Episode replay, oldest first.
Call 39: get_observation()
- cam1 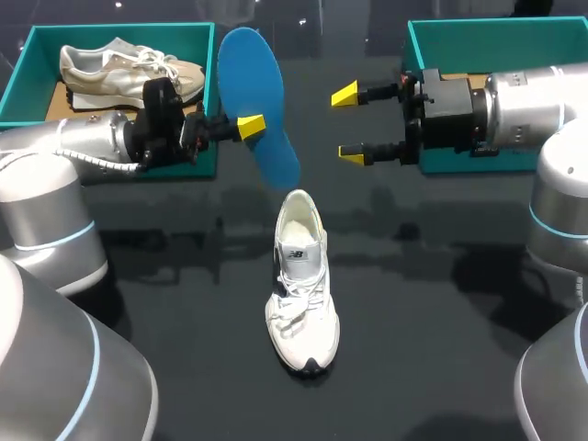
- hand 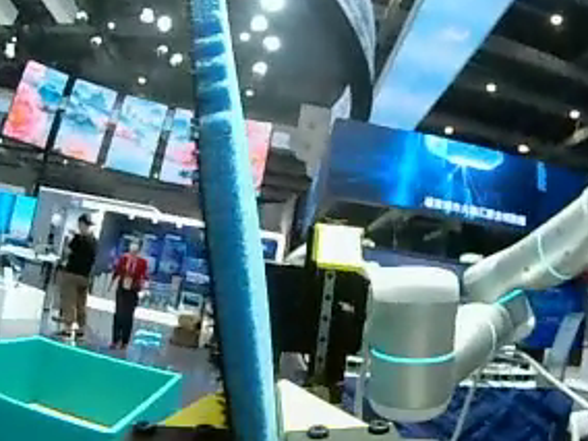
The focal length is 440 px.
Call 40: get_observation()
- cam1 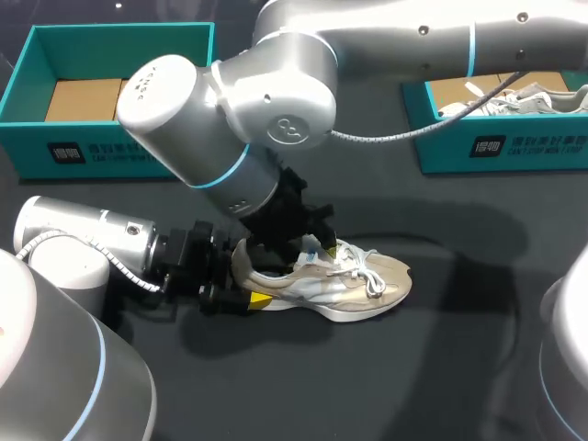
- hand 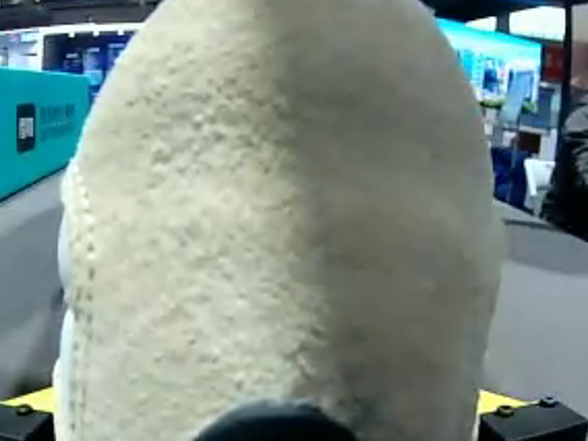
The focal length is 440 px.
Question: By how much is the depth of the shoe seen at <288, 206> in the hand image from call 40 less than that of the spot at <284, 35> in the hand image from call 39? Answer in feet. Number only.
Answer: 18.8

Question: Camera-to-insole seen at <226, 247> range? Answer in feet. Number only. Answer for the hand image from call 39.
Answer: 0.2

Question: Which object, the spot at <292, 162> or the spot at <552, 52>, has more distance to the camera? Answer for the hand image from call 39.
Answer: spot at <292, 162>

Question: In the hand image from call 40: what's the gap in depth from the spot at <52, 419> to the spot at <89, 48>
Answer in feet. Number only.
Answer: 14.5

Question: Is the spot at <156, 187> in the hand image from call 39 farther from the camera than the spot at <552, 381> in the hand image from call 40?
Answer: yes

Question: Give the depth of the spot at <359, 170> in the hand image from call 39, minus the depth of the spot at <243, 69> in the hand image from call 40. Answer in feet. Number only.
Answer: 8.1

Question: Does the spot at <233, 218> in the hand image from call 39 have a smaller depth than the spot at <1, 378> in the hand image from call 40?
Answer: yes

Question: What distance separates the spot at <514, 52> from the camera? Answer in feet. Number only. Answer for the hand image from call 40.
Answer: 7.9

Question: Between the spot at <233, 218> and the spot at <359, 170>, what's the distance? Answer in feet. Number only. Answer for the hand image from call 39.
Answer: 8.3

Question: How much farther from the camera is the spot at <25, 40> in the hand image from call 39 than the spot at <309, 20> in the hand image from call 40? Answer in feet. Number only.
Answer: 20.0

